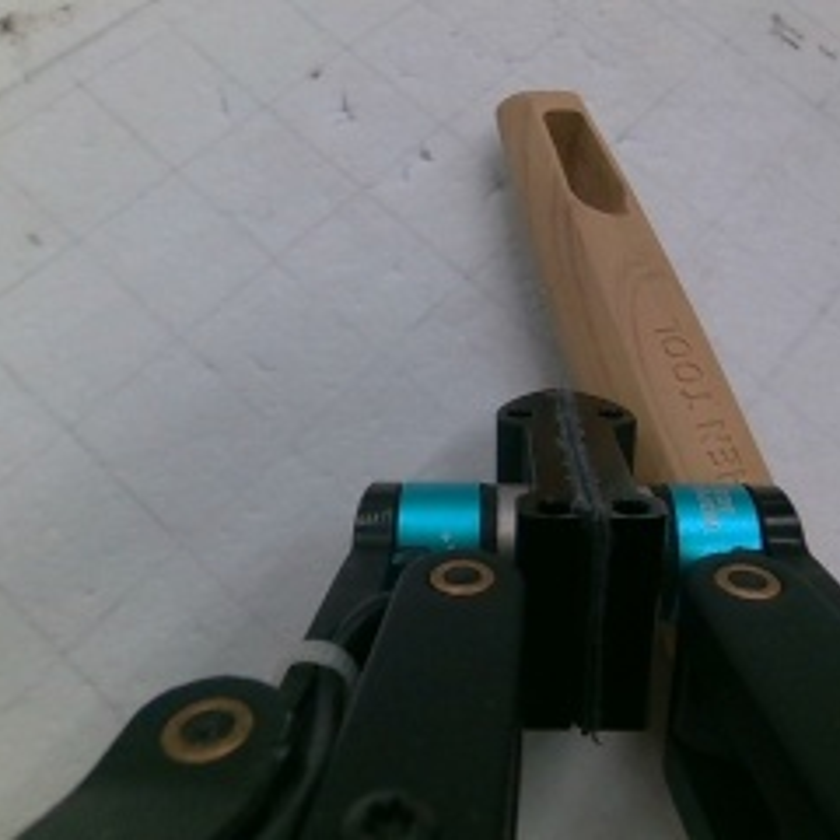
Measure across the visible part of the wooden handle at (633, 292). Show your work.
True size: about 1.7 cm
Opposite edges: (559, 330), (675, 272)
Size in pixels = sqrt((675 - 559)^2 + (330 - 272)^2) = 130 px
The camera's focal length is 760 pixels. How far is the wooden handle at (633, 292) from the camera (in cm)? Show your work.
Depth = focal length * true size / size in pixels = 760 * 1.7 / 130 = 9.9 cm
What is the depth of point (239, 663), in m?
0.099
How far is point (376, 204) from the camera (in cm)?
12.7
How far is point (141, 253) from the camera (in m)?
0.118
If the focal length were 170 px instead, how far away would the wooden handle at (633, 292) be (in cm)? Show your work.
Depth = focal length * true size / size in pixels = 170 * 1.7 / 130 = 2.2 cm
